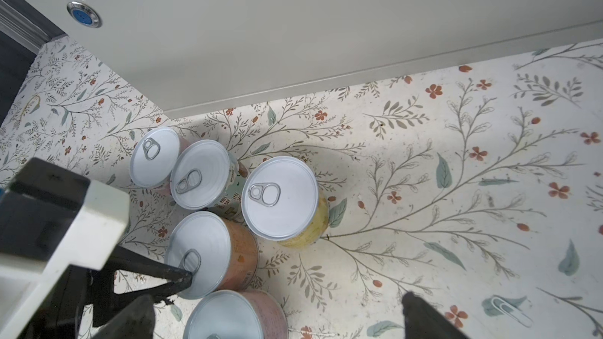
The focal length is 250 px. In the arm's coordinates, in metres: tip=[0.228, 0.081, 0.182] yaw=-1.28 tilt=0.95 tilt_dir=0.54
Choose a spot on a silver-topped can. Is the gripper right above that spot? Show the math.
Silver-topped can: at (209, 175)
Going straight down, the gripper lands at: (337, 300)
Offset right in the image ≈ -0.115 m
Offset up in the image ≈ 0.113 m
Image right, in the arm's axes = (cos(yaw), sin(yaw)) = (cos(-1.28), sin(-1.28)) = (0.287, -0.958)
Image up, in the arm's axes = (-sin(yaw), cos(yaw)) = (0.958, 0.287)
Move = offset right · image right + offset up · image up = -0.115 · (0.287, -0.958) + 0.113 · (0.958, 0.287) = (0.075, 0.143) m
New position = tip + move = (0.228, 0.081) + (0.075, 0.143) = (0.303, 0.224) m
Length of the move = √(0.075² + 0.143²) = 0.161 m
Lined up (within 0.02 m)? 0.161 ≥ 0.02, so no
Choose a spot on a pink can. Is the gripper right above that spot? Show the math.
Pink can: at (161, 146)
Going straight down, the gripper lands at: (337, 300)
Offset right in the image ≈ -0.188 m
Offset up in the image ≈ 0.160 m
Image right, in the arm's axes = (cos(yaw), sin(yaw)) = (cos(-1.28), sin(-1.28)) = (0.287, -0.958)
Image up, in the arm's axes = (-sin(yaw), cos(yaw)) = (0.958, 0.287)
Move = offset right · image right + offset up · image up = -0.188 · (0.287, -0.958) + 0.160 · (0.958, 0.287) = (0.099, 0.226) m
New position = tip + move = (0.228, 0.081) + (0.099, 0.226) = (0.327, 0.307) m
Length of the move = √(0.099² + 0.226²) = 0.247 m
Lined up (within 0.02 m)? 0.247 ≥ 0.02, so no
